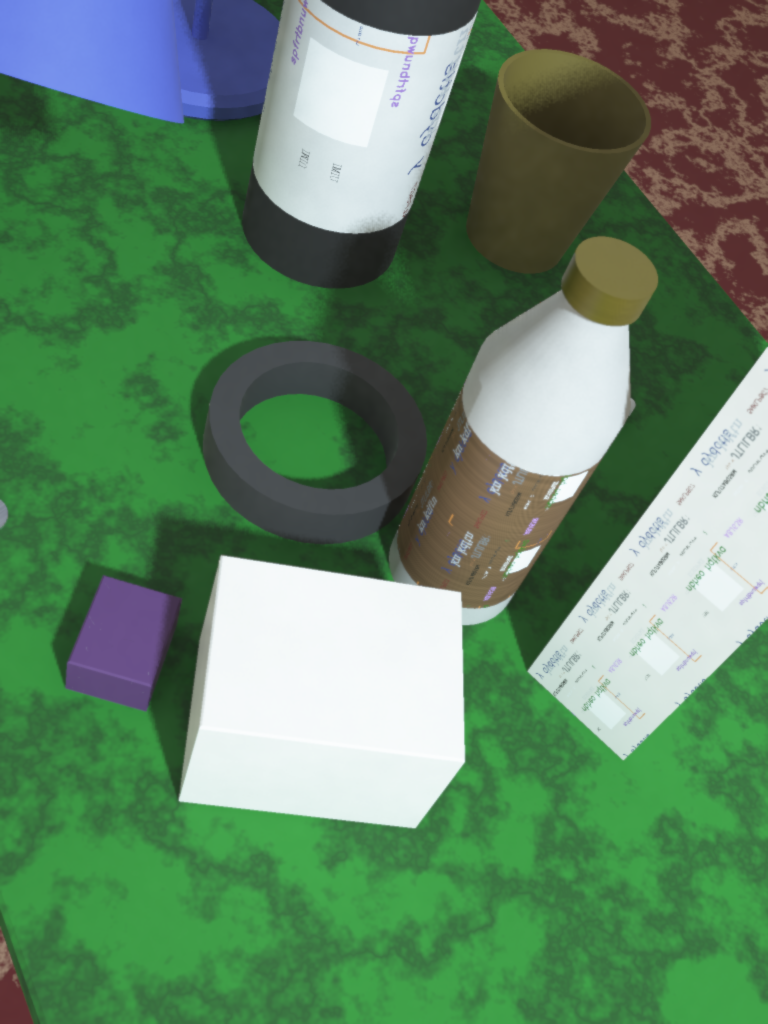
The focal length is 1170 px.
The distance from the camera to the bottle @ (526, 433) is 42.4 cm.
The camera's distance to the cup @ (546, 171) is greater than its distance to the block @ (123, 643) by 15.5 cm.
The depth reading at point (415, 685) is 42.8 cm.
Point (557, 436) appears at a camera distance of 42.3 cm.
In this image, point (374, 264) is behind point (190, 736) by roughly 19.1 cm.
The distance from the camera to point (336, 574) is 44.7 cm.
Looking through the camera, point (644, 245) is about 72.5 cm away.
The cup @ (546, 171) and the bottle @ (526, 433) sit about 24.3 cm from each other.
